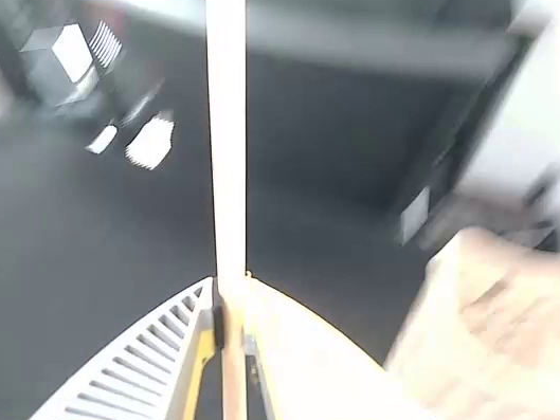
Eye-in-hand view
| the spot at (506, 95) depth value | 165.2cm |
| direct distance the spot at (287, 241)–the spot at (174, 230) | 11.9cm |
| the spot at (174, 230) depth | 49.2cm |
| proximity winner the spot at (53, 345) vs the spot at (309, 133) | the spot at (53, 345) |
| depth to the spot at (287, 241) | 46.9cm |
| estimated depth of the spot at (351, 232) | 49.9cm |
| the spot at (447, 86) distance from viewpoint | 43.7cm |
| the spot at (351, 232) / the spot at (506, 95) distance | 139.8cm |
